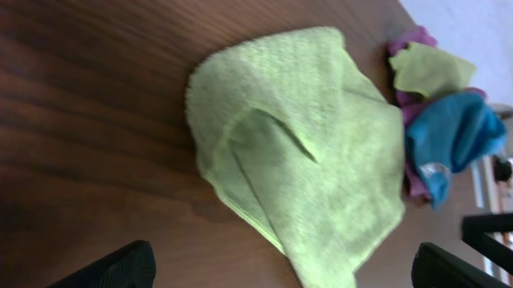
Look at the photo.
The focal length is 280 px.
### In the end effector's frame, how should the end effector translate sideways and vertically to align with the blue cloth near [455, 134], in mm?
Right 245 mm; down 72 mm

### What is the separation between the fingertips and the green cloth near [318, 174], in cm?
12.5 cm

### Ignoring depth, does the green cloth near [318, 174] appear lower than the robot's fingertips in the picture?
No

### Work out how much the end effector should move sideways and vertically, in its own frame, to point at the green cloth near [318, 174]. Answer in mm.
Right 29 mm; down 34 mm

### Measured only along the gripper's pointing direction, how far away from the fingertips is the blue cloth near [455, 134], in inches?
11.7 in

